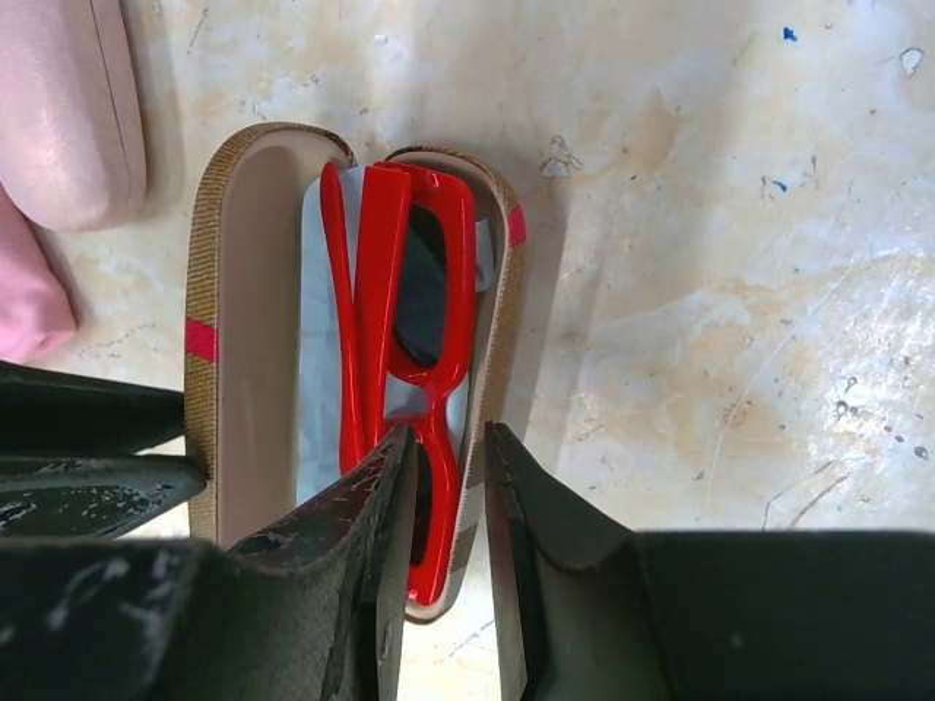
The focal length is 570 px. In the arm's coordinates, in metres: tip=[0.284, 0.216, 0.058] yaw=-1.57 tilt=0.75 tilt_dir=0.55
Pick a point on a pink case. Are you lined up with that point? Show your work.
Pink case: pixel (73, 161)
Where the gripper would land if lowered vertically: (468, 421)
Gap right in the image ≈ -0.163 m
Gap up in the image ≈ 0.073 m
Image right, in the arm's axes = (cos(yaw), sin(yaw)) = (cos(-1.57), sin(-1.57)) = (0.001, -1.000)
Image up, in the arm's axes = (-sin(yaw), cos(yaw)) = (1.000, 0.001)
Move = gap right × image right + gap up × image up = -0.163 × (0.001, -1.000) + 0.073 × (1.000, 0.001) = (0.073, 0.163) m
Goal = tip + move = (0.284, 0.216) + (0.073, 0.163) = (0.357, 0.379) m
Distance to move = √(0.073² + 0.163²) = 0.179 m
Lined up (within 0.02 m)? 0.179 ≥ 0.02, so no
